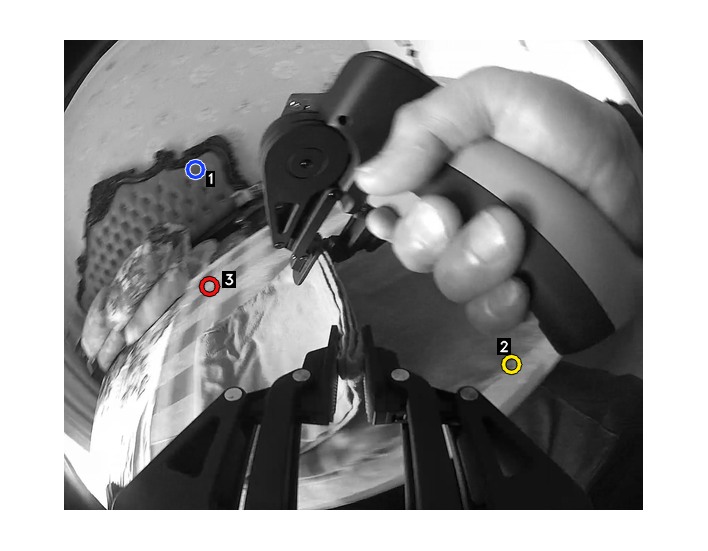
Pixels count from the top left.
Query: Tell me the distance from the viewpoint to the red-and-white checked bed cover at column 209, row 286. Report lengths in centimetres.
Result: approx. 43.1 centimeters
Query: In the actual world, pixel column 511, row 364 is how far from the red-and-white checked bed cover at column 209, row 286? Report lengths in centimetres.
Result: approx. 53.7 centimeters
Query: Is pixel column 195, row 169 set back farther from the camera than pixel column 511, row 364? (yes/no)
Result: yes
